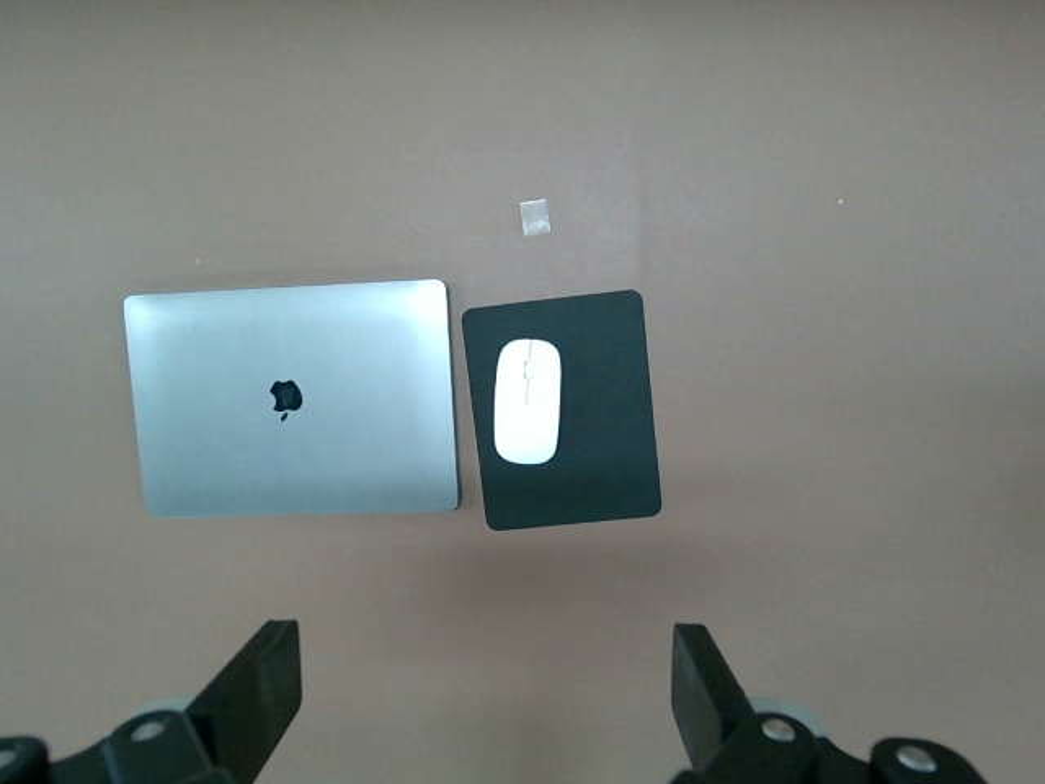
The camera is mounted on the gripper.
how long the white mouse at pixel (528, 391) is? Measure in centimetres.
close to 11.3cm

What's the camera depth reading for the white mouse at pixel (528, 391)? Measure in centimetres.
That's 55.9cm.

Would a 4cm slot accommodate the white mouse at pixel (528, 391) widthwise?
no

